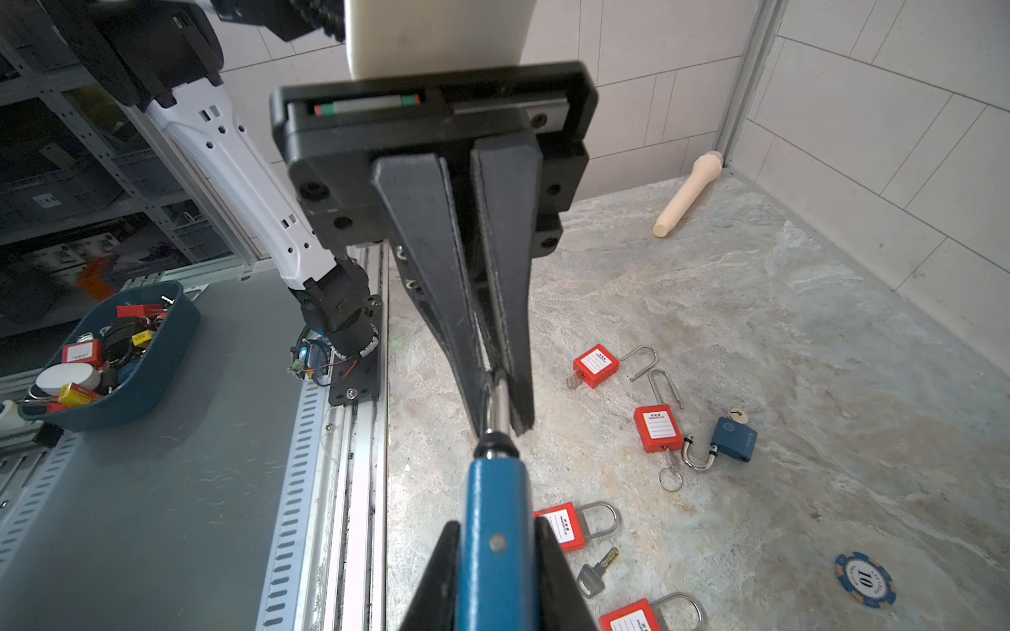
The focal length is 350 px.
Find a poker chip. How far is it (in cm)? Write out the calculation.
Pixel: (864, 577)
Opposite edges: (853, 597), (877, 563)
Size in the image = sqrt((877 - 853)**2 + (597 - 563)**2) = 42 px
Real size ~ 3.9 cm
Distance from the camera = focal length * real size / size in the image = 350 * 3.9 / 42 = 32.5 cm
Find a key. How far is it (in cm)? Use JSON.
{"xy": [591, 574], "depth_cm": 34.4}
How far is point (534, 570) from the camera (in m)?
0.069
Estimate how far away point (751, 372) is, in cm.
45.0
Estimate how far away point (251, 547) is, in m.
0.403
